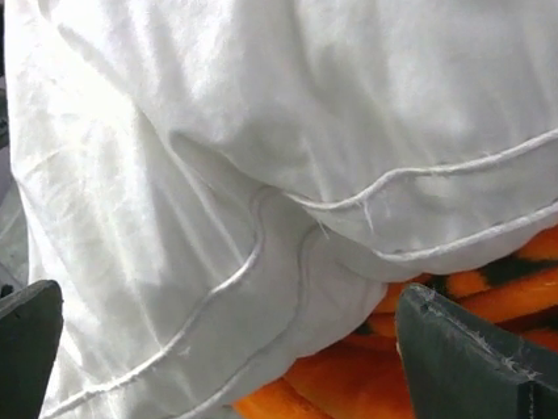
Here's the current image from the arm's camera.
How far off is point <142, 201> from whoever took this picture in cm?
15.0 cm.
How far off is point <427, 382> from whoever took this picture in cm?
12.2 cm.
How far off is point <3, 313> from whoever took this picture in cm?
11.2 cm.
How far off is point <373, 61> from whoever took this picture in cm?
13.1 cm.
